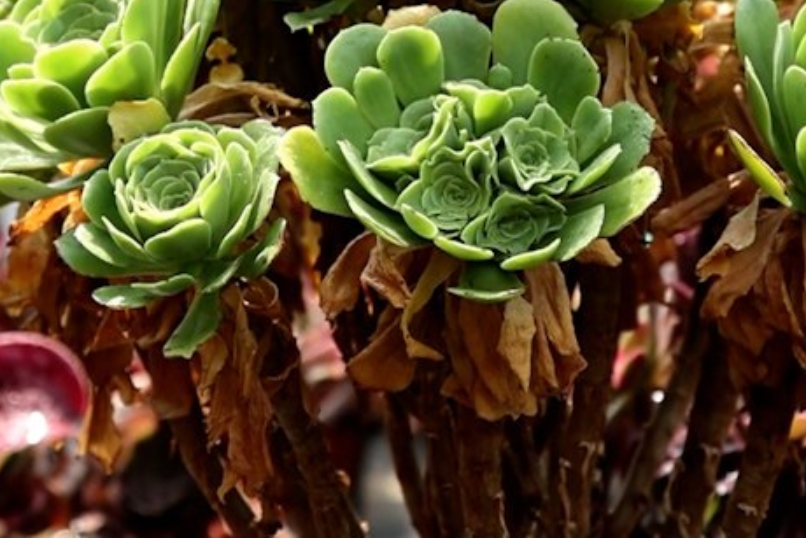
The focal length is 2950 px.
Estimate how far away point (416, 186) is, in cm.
50.6
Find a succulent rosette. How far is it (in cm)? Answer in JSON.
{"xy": [473, 144], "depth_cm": 50.9}
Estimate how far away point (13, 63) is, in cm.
54.5
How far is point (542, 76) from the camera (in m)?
0.522
